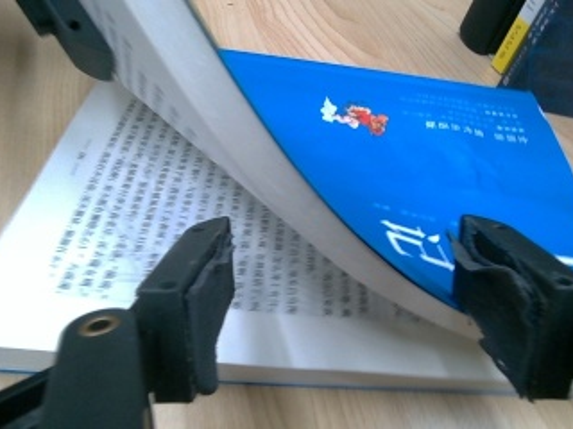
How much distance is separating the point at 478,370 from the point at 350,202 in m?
0.077

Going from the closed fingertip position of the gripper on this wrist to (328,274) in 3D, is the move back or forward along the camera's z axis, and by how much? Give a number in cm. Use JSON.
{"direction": "forward", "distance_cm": 3.4}

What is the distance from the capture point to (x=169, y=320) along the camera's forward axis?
2.64 inches

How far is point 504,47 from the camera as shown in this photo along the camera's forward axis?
0.279m

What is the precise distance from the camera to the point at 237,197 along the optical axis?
16.4 centimetres

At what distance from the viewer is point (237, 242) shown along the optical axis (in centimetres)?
15.0

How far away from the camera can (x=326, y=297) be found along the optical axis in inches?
5.53

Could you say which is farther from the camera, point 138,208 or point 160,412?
point 138,208

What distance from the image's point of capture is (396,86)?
0.212m

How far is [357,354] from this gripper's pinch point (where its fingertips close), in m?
0.045

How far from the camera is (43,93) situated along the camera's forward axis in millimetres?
227

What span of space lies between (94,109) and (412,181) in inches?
5.98

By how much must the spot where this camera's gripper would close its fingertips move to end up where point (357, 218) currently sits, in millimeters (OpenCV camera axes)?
(12, -5, 42)

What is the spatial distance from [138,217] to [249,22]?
20.5 cm

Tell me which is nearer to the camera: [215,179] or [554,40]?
[215,179]

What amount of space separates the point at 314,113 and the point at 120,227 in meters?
0.103

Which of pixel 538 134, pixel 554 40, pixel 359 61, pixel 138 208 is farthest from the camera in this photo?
pixel 359 61

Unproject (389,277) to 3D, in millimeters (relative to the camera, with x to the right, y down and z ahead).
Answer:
(28, 17, 106)

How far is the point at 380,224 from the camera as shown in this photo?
153 mm

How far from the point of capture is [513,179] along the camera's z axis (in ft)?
0.573

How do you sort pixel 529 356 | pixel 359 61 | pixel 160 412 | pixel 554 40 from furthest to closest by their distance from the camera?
pixel 359 61 > pixel 554 40 > pixel 160 412 > pixel 529 356

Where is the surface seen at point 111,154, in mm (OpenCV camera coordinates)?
(-75, -26, 173)

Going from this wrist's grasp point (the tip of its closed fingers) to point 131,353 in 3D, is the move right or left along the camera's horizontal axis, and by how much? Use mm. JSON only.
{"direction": "left", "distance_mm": 39}

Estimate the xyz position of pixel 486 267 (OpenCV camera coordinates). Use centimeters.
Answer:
(4.4, 1.2, 8.3)

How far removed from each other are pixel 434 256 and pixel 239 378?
8.3 centimetres
